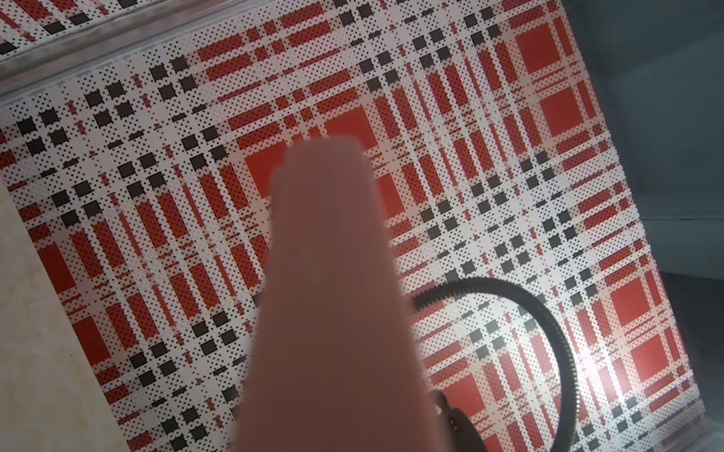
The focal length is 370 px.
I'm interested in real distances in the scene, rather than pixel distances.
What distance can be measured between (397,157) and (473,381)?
39.2 centimetres

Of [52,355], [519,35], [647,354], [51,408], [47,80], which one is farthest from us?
[647,354]

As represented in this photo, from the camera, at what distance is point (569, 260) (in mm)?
707

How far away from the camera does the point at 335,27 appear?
2.027 feet

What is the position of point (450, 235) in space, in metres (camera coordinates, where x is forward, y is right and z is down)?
(0.659, 0.153, 0.016)

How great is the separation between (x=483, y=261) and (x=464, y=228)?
6.5cm

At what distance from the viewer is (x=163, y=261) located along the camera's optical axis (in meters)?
0.564

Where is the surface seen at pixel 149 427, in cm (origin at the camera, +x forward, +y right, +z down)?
(56.3, -33.1, 29.4)

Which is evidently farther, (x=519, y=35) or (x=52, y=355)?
(x=519, y=35)

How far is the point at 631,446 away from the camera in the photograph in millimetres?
742

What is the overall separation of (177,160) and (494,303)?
576 millimetres

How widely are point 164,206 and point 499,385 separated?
635 mm

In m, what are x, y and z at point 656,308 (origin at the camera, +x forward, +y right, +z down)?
(0.748, 0.561, 0.148)

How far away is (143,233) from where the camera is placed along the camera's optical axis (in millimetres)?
558

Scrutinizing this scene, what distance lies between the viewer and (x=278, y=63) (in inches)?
23.58

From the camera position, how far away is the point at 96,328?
0.545 metres

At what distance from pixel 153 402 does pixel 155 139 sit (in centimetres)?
38.2

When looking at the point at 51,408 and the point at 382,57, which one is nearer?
the point at 51,408

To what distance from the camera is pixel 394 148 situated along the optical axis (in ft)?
2.090

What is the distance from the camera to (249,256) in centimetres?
59.1

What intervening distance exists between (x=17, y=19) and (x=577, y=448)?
107.9 cm

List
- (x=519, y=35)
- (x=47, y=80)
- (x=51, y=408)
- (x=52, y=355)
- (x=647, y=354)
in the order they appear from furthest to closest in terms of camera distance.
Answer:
(x=647, y=354)
(x=519, y=35)
(x=47, y=80)
(x=52, y=355)
(x=51, y=408)

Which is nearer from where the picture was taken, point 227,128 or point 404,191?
point 227,128
